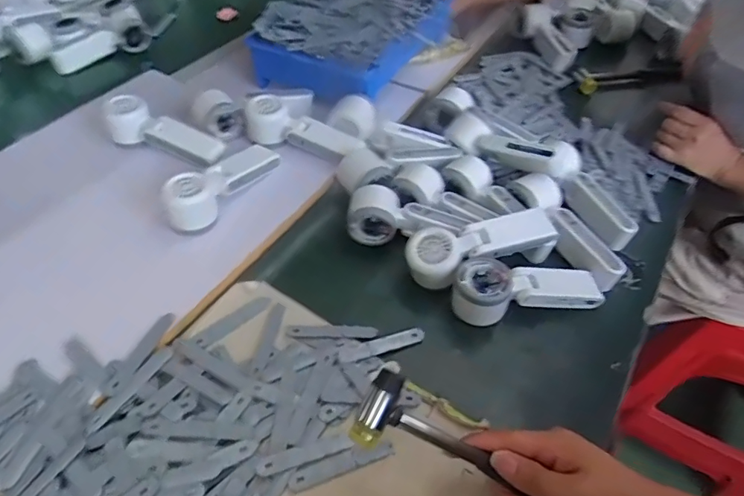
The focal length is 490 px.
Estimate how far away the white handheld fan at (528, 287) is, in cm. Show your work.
Opposite edges: (451, 302), (593, 278)
Physical size: about 15.7 cm
Size in the image = sqrt((593 - 451)^2 + (302 - 278)^2) = 144 px
Distance from the camera = focal length * physical size / size in the image = 490 * 15.7 / 144 = 53.4 cm
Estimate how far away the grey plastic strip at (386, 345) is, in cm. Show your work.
Opposite edges: (337, 358), (424, 334)
Physical size: about 9.5 cm
Size in the image = sqrt((424 - 337)^2 + (358 - 334)^2) = 90 px
Distance from the camera = focal length * physical size / size in the image = 490 * 9.5 / 90 = 51.7 cm
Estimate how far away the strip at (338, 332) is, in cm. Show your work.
Opposite edges: (286, 331), (378, 331)
Physical size: about 9.8 cm
Size in the image = 378 - 286 = 92 px
Distance from the camera = focal length * physical size / size in the image = 490 * 9.8 / 92 = 52.2 cm
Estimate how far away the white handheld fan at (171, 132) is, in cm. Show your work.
Opposite edges: (102, 113), (225, 144)
Physical size: about 17.2 cm
Size in the image = sqrt((225 - 102)^2 + (144 - 113)^2) = 127 px
Distance from the camera = focal length * physical size / size in the image = 490 * 17.2 / 127 = 66.4 cm
